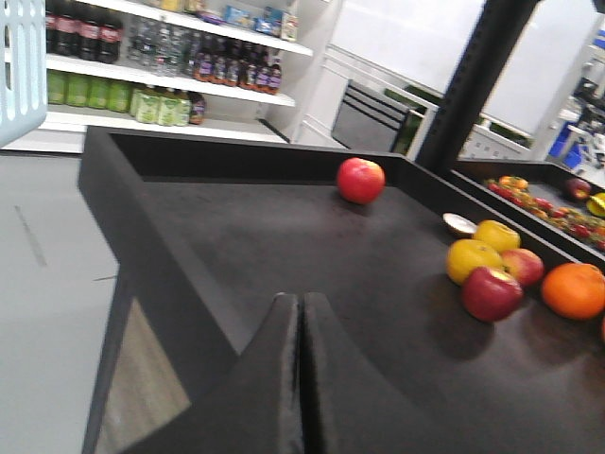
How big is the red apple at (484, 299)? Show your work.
True size ≈ 8.4 cm
Endpoints: (470, 314), (510, 274)
Size in pixels = √((510 - 470)² + (314 - 274)²) = 57 px
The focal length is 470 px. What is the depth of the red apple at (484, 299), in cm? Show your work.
Depth = focal length · true size / size in pixels = 470 · 8.4 / 57 = 69.3 cm
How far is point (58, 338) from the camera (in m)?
1.32
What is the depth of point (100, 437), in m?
0.90
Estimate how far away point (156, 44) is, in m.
2.50
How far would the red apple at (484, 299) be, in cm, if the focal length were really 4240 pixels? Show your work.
Depth = focal length · true size / size in pixels = 4240 · 8.4 / 57 = 624.8 cm
